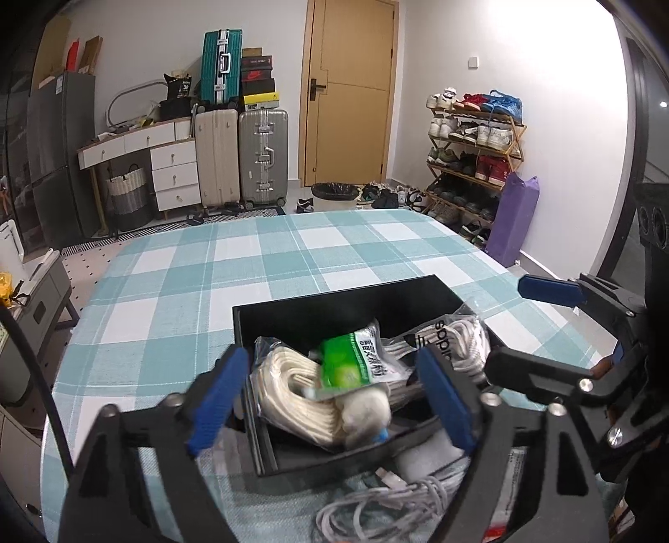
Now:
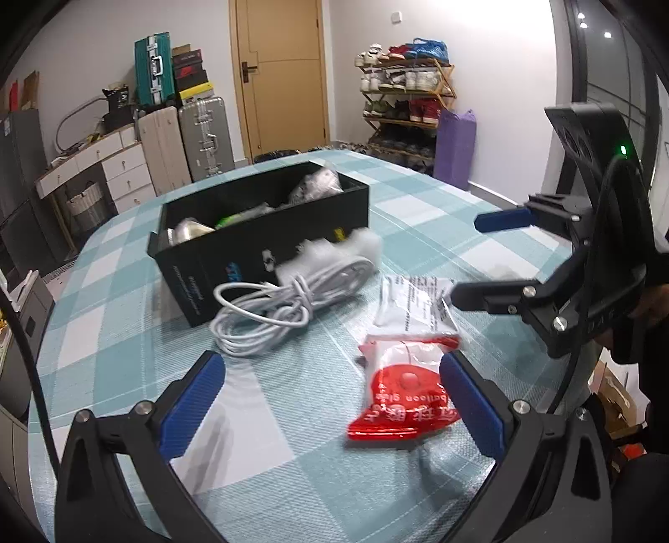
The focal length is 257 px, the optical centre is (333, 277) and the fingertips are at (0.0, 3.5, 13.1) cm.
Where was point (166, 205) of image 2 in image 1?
[244, 308]
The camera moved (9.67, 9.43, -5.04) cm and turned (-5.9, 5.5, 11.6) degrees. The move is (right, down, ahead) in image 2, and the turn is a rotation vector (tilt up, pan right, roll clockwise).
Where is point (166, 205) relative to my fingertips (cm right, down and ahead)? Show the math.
Match in image 1: (244, 308)
Lens distortion: too large to triangulate
Estimated depth ≈ 21.5 cm
Right of the camera ≈ -17.0 cm
Down from the camera ≈ -7.4 cm
Offset = (right, down, depth) − fingertips = (-17.0, -7.4, 21.5) − (0.0, 3.5, 13.1) = (-17.0, -10.9, 8.4) cm
Between the fingers? no
